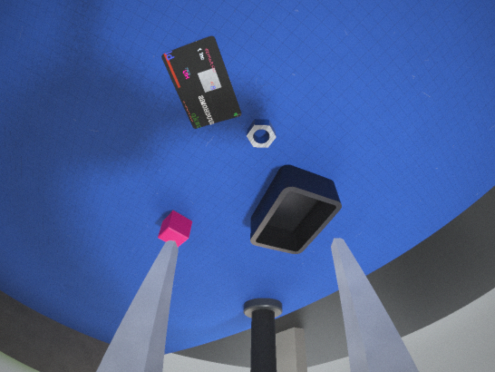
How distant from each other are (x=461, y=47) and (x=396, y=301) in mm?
2733

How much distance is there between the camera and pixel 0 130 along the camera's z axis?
255 millimetres

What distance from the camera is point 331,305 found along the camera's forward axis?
83.66 inches

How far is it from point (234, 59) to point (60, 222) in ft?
1.35

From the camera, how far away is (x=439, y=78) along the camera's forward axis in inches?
8.19

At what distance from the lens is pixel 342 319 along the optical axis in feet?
7.90

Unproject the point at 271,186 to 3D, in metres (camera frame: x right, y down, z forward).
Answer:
(0.029, 0.001, 0.306)

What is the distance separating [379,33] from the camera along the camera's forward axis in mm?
189

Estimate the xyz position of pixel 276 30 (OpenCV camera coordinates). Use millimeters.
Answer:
(25, -136, 197)

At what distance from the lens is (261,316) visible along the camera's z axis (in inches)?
19.89

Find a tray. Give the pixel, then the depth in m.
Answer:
(294,211), 0.338 m

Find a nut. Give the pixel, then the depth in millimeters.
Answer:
(261, 140), 266 millimeters

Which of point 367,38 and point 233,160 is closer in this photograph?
point 367,38

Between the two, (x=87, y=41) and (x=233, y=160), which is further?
(x=233, y=160)

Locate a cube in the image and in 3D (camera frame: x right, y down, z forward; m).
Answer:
[175, 227], at (-0.096, 0.056, 0.331)

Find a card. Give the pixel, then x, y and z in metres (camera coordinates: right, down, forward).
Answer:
(202,82), at (-0.043, -0.098, 0.231)

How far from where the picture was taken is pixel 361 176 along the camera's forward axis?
301 millimetres

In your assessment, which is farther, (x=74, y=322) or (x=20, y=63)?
(x=74, y=322)

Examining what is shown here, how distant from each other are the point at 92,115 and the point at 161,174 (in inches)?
4.41

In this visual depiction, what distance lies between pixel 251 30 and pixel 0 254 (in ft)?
2.98

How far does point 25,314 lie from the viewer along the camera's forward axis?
84.9 cm
